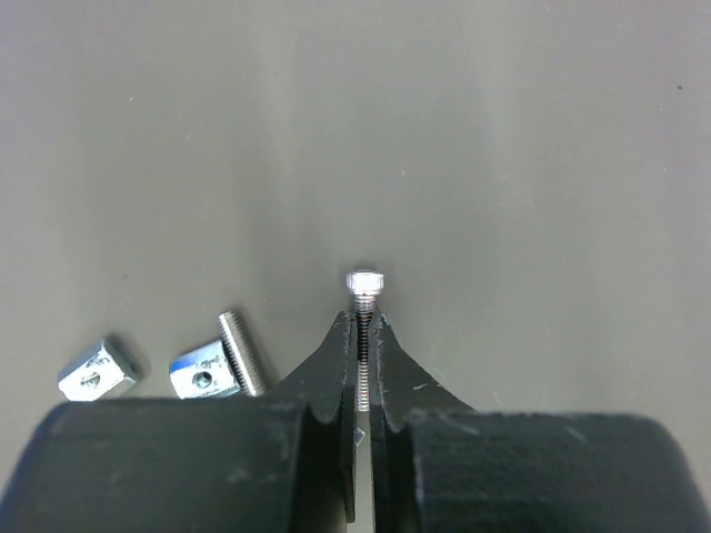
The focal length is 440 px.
1. Check which of pixel (343, 324) and pixel (187, 350) is farther from the camera.
pixel (187, 350)
2. Give an estimate of the distance between pixel (209, 282) and pixel (343, 324). Use metres.
0.053m
3. Let me check the distance from pixel (37, 403) to pixel (203, 23). Use metres.
0.144m
4. From the camera, how far is pixel (209, 282), in metres?
0.150m
